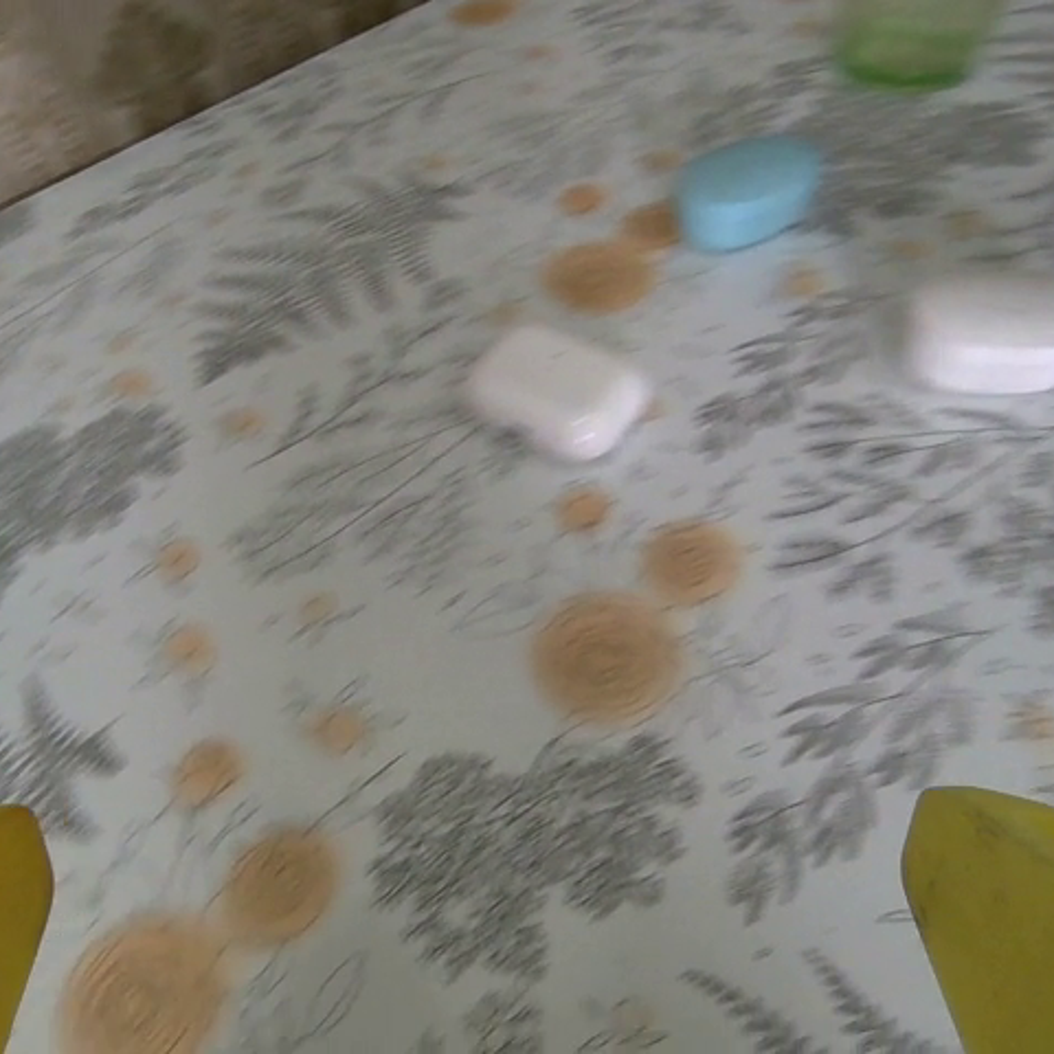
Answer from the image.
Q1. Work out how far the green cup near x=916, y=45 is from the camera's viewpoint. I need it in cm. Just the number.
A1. 38.3

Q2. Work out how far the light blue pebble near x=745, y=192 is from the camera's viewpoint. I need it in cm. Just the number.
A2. 33.1

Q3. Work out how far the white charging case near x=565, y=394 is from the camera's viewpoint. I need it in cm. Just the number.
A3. 28.2

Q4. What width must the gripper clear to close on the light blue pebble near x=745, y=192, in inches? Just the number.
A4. 2.3

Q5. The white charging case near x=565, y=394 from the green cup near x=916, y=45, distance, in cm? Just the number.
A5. 26.5

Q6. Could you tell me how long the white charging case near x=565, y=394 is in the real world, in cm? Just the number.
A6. 5.6

